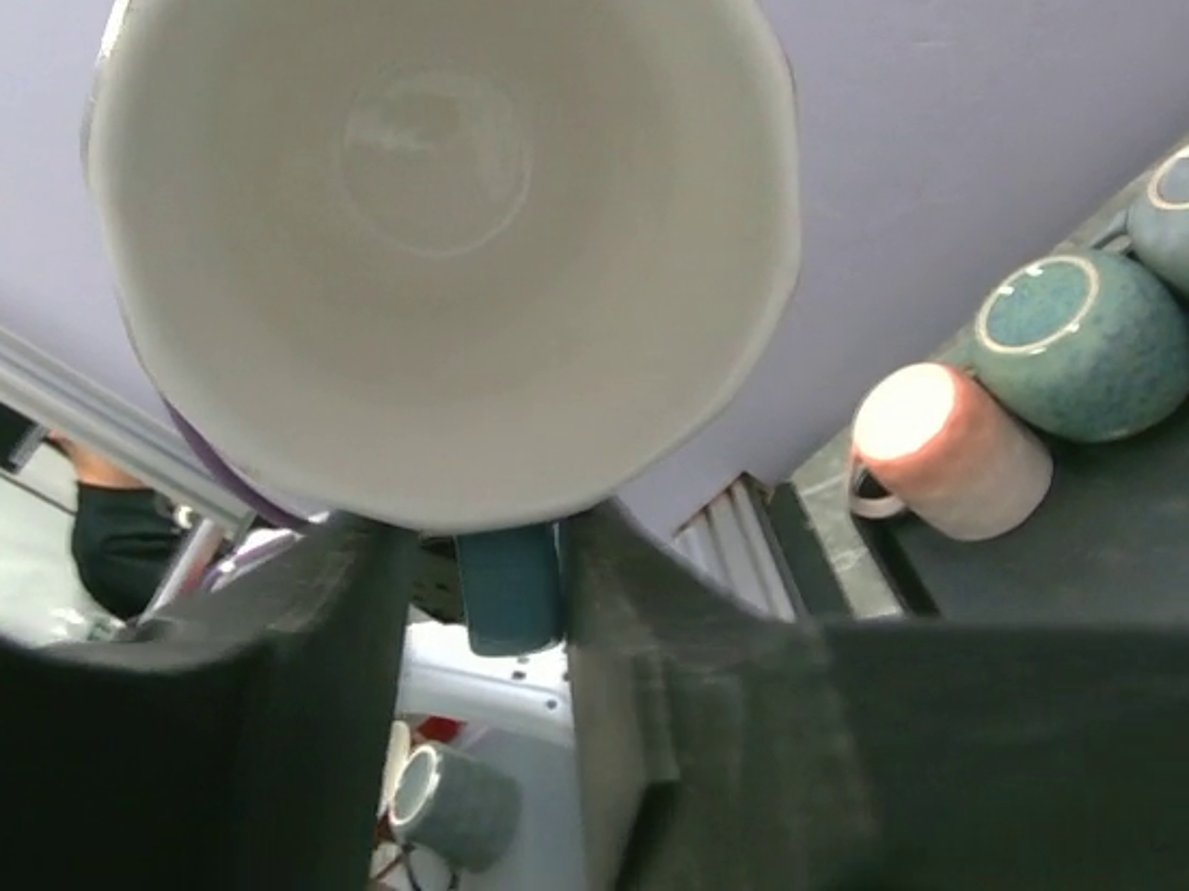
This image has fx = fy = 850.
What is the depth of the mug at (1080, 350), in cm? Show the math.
Physical size ≈ 11.3 cm
Edges: (1080, 251), (1080, 441)
Apparent size = 441 - 251 = 190 px
Depth = focal length · physical size / apparent size = 850 · 11.3 / 190 = 50.6 cm
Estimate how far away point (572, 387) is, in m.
0.114
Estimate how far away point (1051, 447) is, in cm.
53.8
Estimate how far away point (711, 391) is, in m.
0.107
